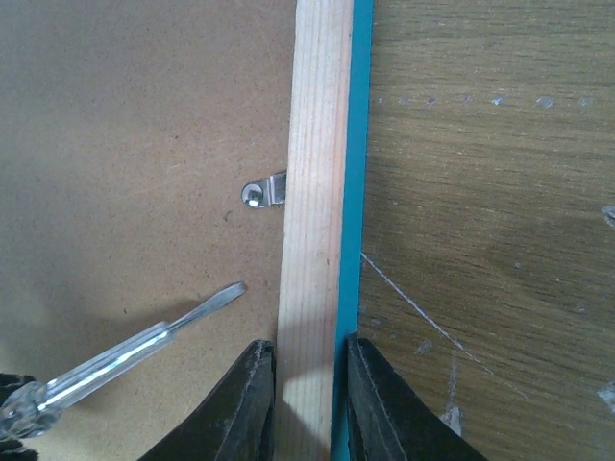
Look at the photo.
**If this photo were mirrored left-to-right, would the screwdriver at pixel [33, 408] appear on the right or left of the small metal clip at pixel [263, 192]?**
right

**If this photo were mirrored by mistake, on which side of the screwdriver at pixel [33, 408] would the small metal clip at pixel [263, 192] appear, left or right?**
left

